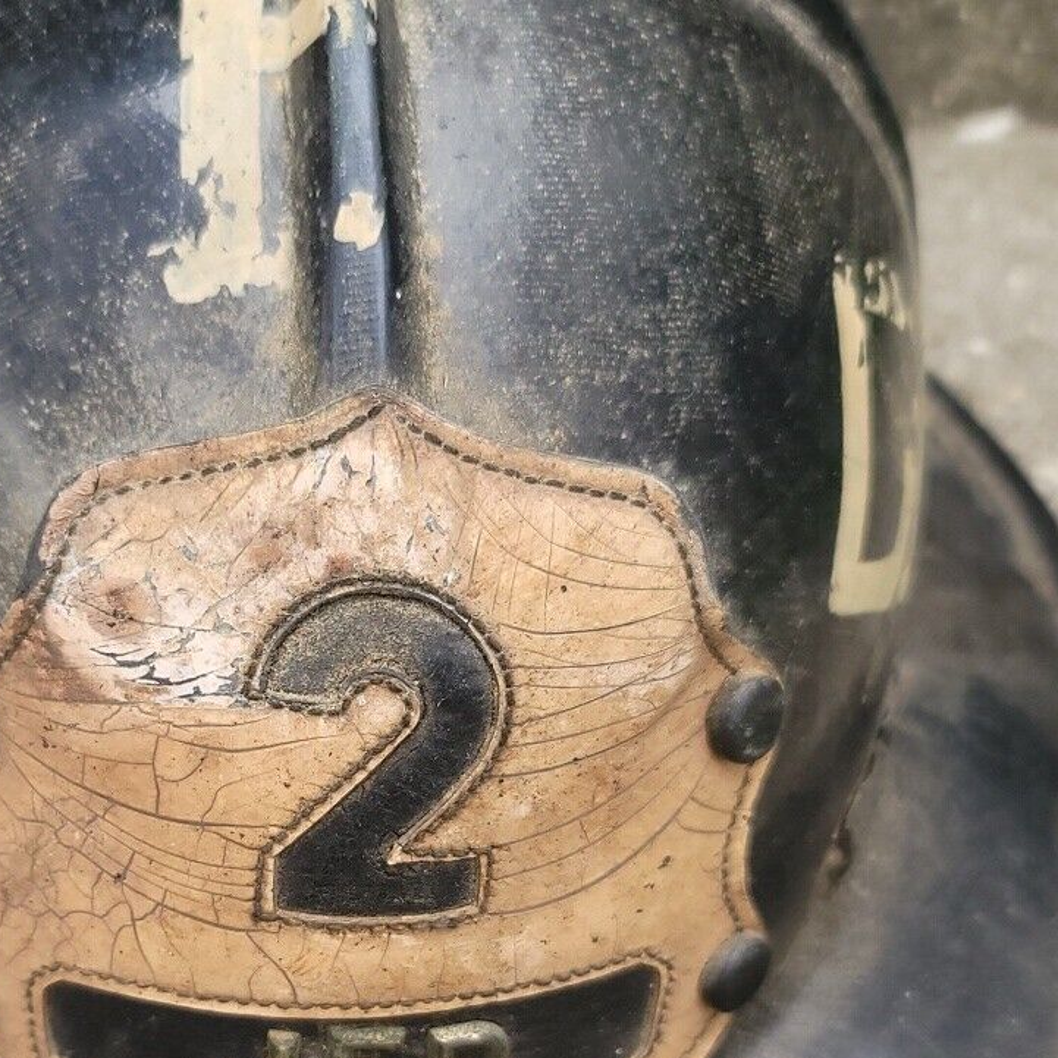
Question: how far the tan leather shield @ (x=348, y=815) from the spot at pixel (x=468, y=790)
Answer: 2.0 centimetres

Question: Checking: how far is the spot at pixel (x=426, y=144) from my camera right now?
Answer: 49.7 centimetres

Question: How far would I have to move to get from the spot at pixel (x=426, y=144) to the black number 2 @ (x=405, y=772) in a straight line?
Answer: 10.2 centimetres

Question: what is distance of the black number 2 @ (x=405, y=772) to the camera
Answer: 50.8 centimetres

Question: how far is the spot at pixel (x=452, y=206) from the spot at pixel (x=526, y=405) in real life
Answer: 3.4 centimetres

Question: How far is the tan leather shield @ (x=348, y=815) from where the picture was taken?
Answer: 51.1 centimetres

